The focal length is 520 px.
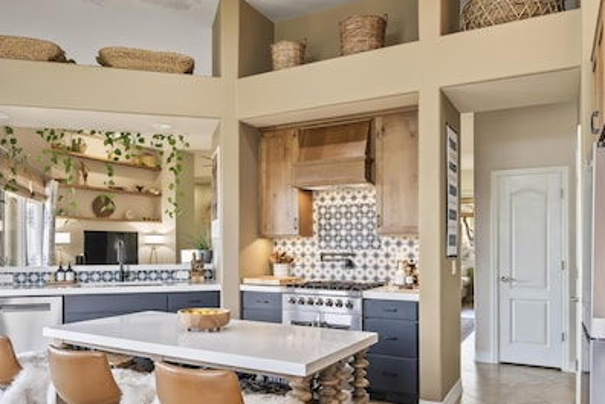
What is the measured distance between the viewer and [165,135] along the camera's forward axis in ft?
18.6

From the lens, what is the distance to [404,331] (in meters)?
4.13

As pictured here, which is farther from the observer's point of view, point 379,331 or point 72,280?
point 72,280

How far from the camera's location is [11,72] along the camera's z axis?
14.8 feet

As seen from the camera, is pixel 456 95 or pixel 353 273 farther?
pixel 353 273

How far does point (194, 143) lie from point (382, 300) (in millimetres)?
5212

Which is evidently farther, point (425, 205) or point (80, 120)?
point (80, 120)

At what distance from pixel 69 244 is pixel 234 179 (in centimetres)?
378

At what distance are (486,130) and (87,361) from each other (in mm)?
4854

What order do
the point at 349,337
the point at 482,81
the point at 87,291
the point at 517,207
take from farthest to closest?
the point at 517,207 > the point at 87,291 > the point at 482,81 > the point at 349,337

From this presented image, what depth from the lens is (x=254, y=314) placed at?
190 inches

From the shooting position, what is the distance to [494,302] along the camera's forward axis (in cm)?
564

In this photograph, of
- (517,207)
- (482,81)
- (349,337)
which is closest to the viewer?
(349,337)

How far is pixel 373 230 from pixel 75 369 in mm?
3311

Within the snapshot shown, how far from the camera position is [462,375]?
5074 mm

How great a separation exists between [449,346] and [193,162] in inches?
260

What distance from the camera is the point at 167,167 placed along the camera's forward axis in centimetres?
904

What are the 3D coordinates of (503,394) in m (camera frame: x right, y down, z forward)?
(1.75, 1.67, 4.46)

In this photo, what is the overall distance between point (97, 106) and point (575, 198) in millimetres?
4632

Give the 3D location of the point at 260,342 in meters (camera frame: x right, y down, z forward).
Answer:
(-0.21, 0.70, 2.57)

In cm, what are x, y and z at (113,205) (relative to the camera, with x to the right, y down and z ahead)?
(-281, 7, 780)

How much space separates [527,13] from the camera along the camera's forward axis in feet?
12.5

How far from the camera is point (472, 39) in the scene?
391 centimetres
